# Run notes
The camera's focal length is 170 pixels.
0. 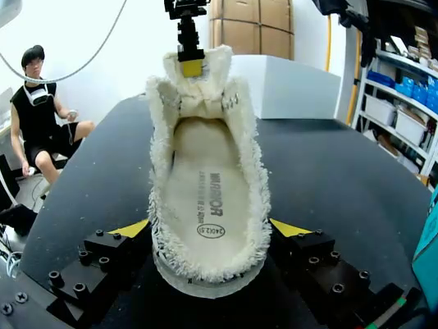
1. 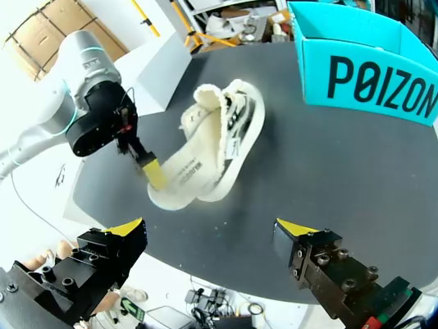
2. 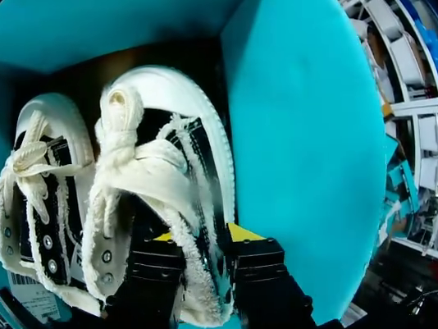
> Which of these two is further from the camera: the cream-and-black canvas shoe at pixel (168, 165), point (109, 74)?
point (109, 74)
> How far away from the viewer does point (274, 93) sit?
roughly 3.7 in
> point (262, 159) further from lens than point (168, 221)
yes
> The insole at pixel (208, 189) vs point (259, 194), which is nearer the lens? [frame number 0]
point (259, 194)
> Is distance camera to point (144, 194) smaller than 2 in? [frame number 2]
no
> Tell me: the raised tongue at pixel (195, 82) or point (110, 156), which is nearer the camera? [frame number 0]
the raised tongue at pixel (195, 82)
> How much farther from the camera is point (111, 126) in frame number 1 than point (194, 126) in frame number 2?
3.8 in
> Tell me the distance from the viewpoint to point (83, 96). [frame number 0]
roughly 45.1 in
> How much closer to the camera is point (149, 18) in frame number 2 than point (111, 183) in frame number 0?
2.5 in
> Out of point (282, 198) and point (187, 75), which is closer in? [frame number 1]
point (282, 198)
